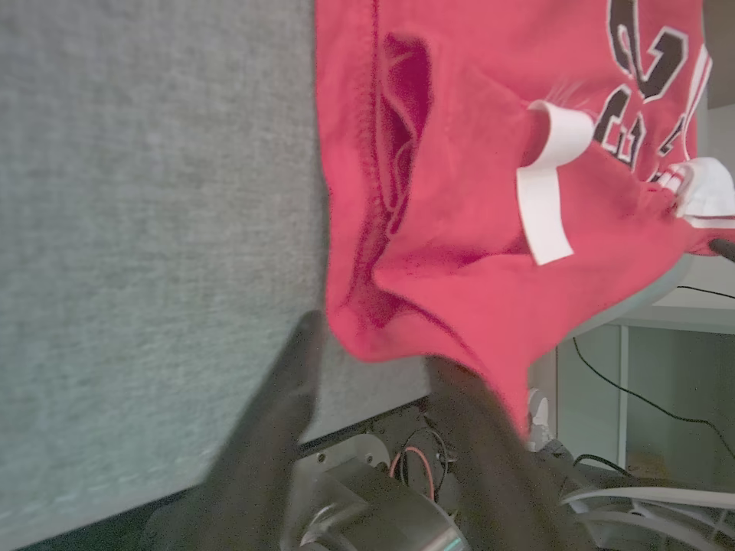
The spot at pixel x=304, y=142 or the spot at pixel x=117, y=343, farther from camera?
the spot at pixel x=304, y=142
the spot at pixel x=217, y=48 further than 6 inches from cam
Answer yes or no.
no
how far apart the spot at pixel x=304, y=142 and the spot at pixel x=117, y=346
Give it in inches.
4 inches
